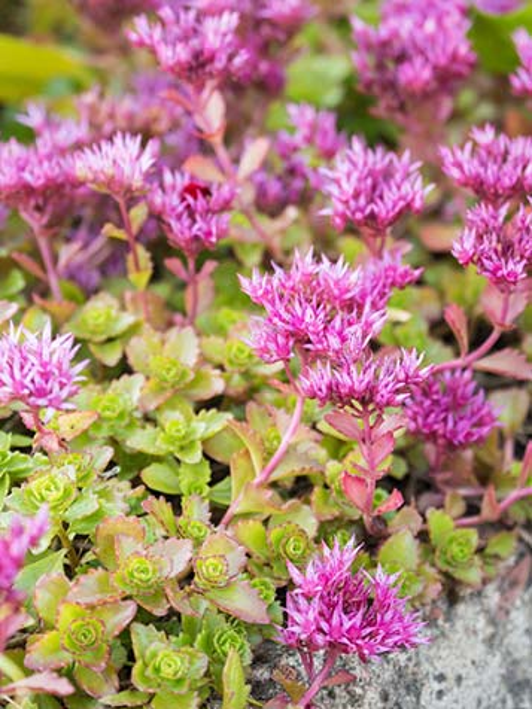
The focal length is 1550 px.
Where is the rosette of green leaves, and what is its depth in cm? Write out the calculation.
Location: (78, 635)
Edges: (40, 580), (114, 690)
Size in the image = sqrt((114 - 40)^2 + (690 - 580)^2) = 133 px
True size ≈ 3.4 cm
Distance from the camera = focal length * true size / size in the image = 1550 * 3.4 / 133 = 39.6 cm
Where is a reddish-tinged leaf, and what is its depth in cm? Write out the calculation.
Location: (240, 602)
Edges: (206, 592), (268, 615)
Size in the image = sqrt((268 - 206)^2 + (615 - 592)^2) = 66 px
True size ≈ 1.8 cm
Distance from the camera = focal length * true size / size in the image = 1550 * 1.8 / 66 = 42.3 cm
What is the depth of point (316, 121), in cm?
57.3
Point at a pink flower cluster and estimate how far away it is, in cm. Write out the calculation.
Location: (310, 312)
Edges: (252, 300), (383, 316)
Size in the image = sqrt((383 - 252)^2 + (316 - 300)^2) = 132 px
True size ≈ 3.6 cm
Distance from the camera = focal length * true size / size in the image = 1550 * 3.6 / 132 = 42.3 cm
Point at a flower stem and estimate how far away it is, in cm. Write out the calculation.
Location: (271, 462)
Edges: (225, 526), (304, 398)
Size in the image = sqrt((304 - 225)^2 + (526 - 398)^2) = 150 px
True size ≈ 4.3 cm
Distance from the camera = focal length * true size / size in the image = 1550 * 4.3 / 150 = 44.4 cm
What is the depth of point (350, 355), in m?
0.410
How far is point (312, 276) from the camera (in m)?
0.432
